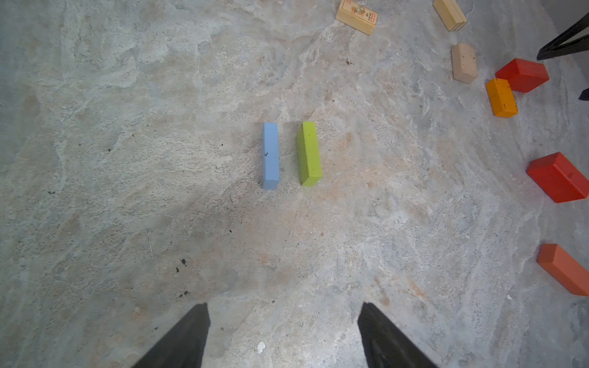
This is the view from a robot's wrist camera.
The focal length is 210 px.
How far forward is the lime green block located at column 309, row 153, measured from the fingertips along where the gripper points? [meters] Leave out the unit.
0.15
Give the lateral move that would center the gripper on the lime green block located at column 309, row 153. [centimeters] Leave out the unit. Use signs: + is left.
-3
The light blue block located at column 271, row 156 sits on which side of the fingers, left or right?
left
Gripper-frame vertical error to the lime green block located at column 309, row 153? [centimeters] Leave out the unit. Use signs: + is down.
-3
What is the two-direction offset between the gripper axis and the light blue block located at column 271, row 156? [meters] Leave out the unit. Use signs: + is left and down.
(0.01, -0.03)
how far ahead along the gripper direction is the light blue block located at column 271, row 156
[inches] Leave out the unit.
6
